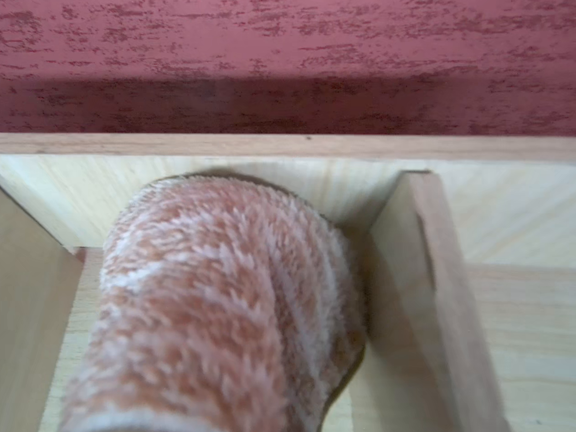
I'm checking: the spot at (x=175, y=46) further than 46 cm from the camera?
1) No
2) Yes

1

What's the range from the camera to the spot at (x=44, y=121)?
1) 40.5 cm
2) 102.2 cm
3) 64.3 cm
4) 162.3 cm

1

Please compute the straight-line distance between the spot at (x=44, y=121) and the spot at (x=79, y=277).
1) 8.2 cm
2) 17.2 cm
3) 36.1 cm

3

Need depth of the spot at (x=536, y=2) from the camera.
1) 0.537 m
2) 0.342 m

2

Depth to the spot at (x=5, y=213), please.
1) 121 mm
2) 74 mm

1

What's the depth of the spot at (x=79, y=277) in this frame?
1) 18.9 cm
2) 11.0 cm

1

